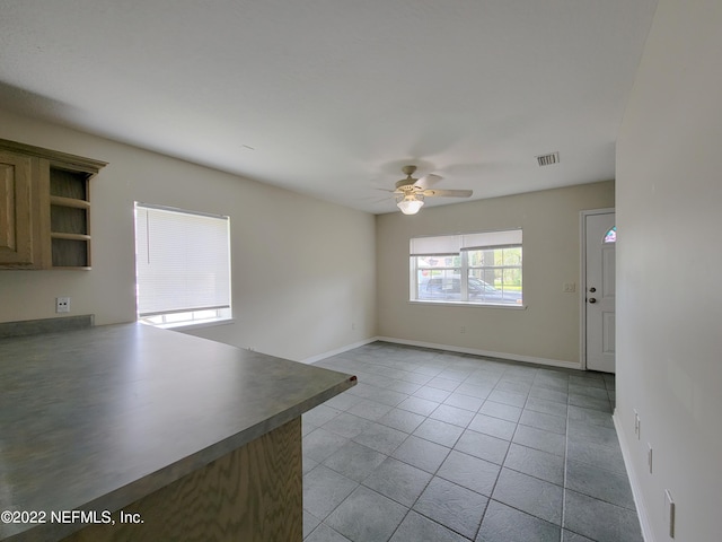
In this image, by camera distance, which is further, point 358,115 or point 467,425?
point 467,425

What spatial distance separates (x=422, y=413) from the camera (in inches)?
115

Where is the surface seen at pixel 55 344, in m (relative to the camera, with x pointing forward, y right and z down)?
(1.83, -1.87, 0.45)

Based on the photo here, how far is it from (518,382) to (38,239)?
4736mm

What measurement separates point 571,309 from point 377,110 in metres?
3.85

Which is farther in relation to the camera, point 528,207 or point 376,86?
point 528,207

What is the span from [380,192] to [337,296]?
1867mm

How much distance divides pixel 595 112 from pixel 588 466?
2565 millimetres

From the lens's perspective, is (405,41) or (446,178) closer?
(405,41)

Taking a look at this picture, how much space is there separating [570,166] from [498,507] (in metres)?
3.39

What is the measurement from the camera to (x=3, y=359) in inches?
60.4

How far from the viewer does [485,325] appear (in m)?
4.84

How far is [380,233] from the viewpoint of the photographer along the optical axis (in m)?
5.95

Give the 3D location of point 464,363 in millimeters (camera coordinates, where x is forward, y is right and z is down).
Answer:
(4477, 1542, 1374)

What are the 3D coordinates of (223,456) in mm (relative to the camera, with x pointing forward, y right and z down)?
(854, -391, 529)

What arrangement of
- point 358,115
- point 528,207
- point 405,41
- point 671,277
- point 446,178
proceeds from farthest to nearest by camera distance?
point 528,207 > point 446,178 > point 358,115 > point 405,41 > point 671,277

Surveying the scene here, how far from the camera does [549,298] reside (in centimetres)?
433

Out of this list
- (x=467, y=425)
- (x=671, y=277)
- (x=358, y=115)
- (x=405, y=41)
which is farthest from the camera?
(x=467, y=425)

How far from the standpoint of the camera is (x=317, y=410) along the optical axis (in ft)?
9.96

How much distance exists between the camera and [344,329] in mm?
5242

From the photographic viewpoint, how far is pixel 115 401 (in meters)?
1.01

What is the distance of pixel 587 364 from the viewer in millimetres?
4055

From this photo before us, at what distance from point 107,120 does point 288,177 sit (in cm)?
174
